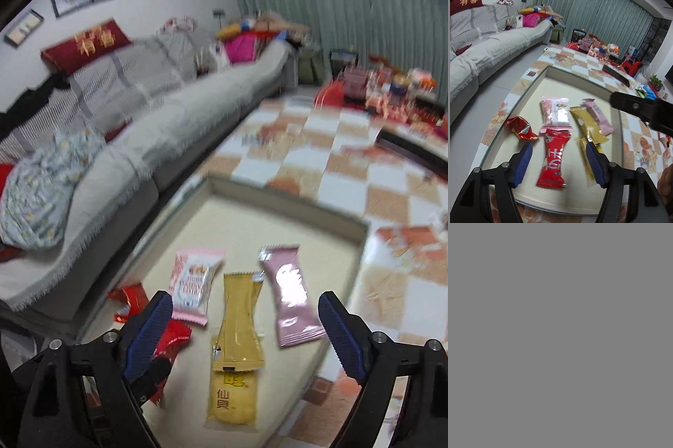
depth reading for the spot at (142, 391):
0.090 meters
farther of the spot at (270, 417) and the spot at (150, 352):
the spot at (270, 417)
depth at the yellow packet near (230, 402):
0.124 meters
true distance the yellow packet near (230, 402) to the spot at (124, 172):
0.844 meters
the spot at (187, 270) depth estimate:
0.205 meters
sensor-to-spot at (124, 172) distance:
0.777 meters
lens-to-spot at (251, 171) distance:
0.311 meters
